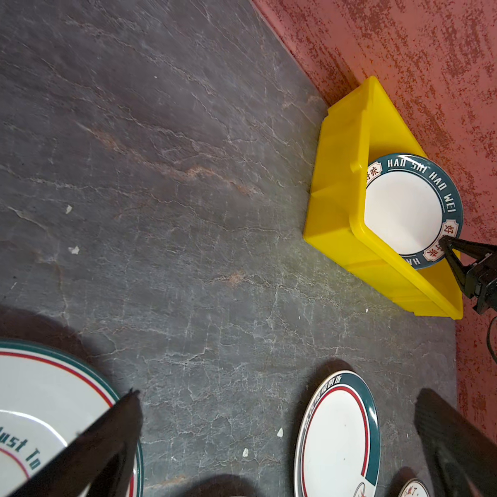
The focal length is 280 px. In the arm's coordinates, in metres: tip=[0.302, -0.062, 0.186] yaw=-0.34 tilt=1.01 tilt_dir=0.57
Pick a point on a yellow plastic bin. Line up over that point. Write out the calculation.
Yellow plastic bin: pixel (365, 131)
Spot straight below the gripper: (121, 362)
Gap right in the image ≈ 0.223 m
Gap up in the image ≈ 0.251 m
Image right, in the arm's axes = (cos(yaw), sin(yaw)) = (cos(-0.34), sin(-0.34)) = (0.943, -0.333)
Image up, in the arm's axes = (-sin(yaw), cos(yaw)) = (0.333, 0.943)
Move = gap right × image right + gap up × image up = 0.223 × (0.943, -0.333) + 0.251 × (0.333, 0.943) = (0.294, 0.162) m
New position = tip + move = (0.302, -0.062) + (0.294, 0.162) = (0.596, 0.100) m
Distance to move = √(0.294² + 0.162²) = 0.336 m
Already lined up (within 0.02 m)? 0.336 ≥ 0.02, so no
